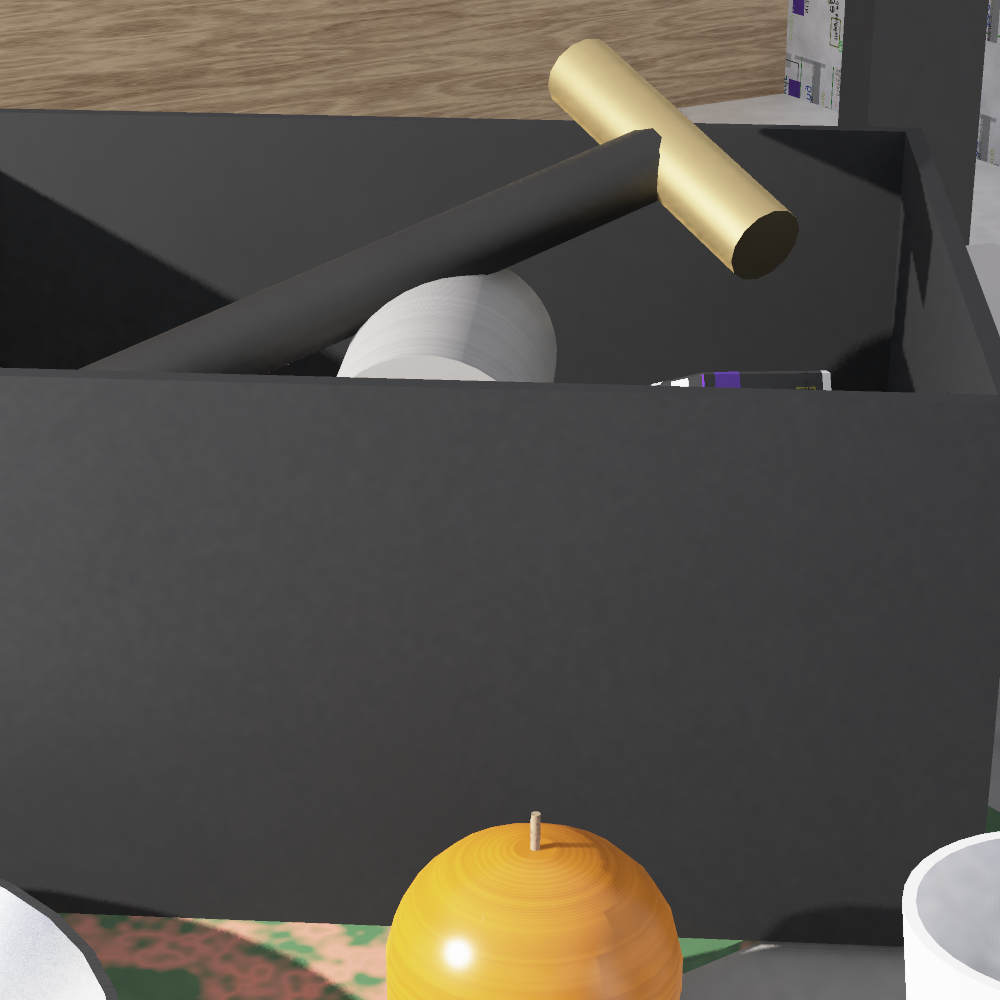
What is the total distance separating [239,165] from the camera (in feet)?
3.122

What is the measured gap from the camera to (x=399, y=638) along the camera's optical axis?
2.289 feet

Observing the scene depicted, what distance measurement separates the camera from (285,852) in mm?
727

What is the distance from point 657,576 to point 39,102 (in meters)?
3.870

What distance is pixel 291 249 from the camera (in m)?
0.963

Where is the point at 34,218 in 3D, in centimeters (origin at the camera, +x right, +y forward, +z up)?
(-18.1, 96.5, 11.0)

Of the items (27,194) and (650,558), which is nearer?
(650,558)

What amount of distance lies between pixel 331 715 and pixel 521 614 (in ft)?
0.209

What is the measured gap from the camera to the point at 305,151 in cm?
94.8

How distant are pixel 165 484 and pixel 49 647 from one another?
63 mm

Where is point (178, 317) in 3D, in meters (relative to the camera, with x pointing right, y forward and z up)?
(-0.127, 0.977, 0.072)

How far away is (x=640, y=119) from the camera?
0.829 meters

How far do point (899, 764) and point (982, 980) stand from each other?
0.590 ft

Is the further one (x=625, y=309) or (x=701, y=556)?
(x=625, y=309)

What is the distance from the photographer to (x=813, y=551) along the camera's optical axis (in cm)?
67.9

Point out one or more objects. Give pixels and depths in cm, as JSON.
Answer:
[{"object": "hammer", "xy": [503, 228], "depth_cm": 80.0}]

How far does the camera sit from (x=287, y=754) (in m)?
0.714

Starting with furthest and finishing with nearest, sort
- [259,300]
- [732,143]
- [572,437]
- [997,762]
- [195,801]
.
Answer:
1. [732,143]
2. [997,762]
3. [259,300]
4. [195,801]
5. [572,437]
